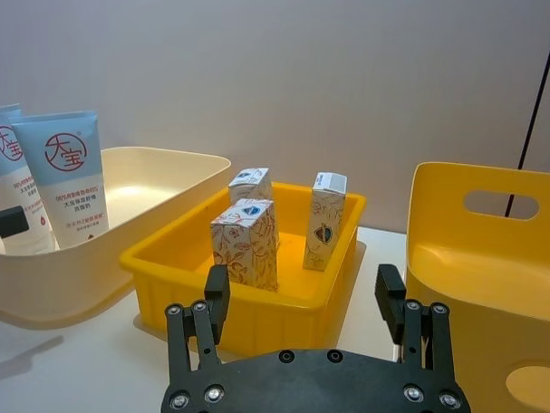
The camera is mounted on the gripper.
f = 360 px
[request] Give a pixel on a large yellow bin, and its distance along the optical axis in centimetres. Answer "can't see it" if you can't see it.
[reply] (497, 260), 42.9 centimeters
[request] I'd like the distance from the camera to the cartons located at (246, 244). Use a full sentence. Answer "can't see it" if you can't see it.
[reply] The distance from the camera to the cartons located at (246, 244) comes out to 29.2 centimeters.
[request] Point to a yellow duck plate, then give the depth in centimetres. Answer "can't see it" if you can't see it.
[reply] can't see it
